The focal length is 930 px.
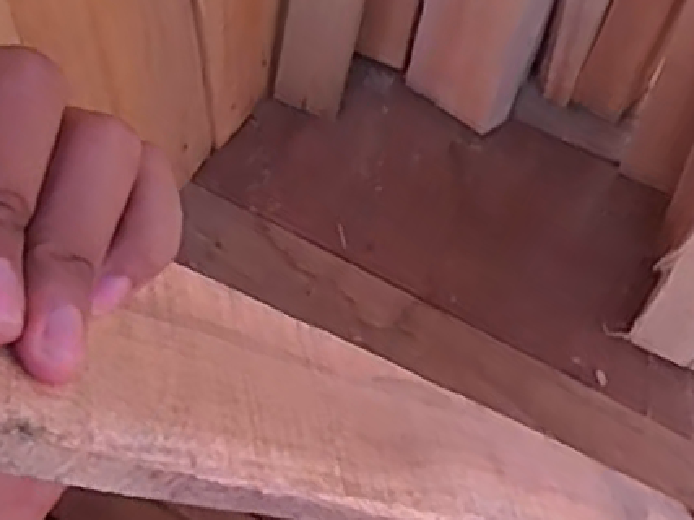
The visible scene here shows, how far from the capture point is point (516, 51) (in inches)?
28.76

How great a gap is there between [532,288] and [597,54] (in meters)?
0.198

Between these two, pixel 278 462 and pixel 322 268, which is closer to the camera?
pixel 278 462

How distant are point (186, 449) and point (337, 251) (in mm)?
513

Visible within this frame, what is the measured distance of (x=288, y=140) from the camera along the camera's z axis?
0.773 metres

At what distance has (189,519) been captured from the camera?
56.8cm

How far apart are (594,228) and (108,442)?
1.967 ft

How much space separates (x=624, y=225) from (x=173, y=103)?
0.353 metres

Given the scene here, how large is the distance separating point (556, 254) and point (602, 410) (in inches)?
4.86

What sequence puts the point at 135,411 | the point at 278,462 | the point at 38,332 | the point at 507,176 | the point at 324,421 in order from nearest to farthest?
the point at 38,332, the point at 135,411, the point at 278,462, the point at 324,421, the point at 507,176

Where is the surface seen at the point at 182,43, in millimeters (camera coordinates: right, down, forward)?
(-114, -150, 635)

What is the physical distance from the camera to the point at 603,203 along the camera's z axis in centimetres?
74.6

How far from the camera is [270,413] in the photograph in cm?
23.4

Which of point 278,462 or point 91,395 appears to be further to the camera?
point 278,462

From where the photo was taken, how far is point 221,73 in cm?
70.1

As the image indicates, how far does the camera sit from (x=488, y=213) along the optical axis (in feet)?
2.422

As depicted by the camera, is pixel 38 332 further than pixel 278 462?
No

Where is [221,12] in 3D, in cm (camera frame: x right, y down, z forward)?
(-8.9, -17.7, 65.5)

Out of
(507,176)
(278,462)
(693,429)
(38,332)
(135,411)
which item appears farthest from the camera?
(507,176)

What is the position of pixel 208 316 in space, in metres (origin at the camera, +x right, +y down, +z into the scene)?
(-0.035, 0.014, 0.235)

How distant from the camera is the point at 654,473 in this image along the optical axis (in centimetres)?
63.2

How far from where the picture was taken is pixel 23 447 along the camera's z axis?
17.0cm

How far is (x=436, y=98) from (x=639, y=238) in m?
0.196
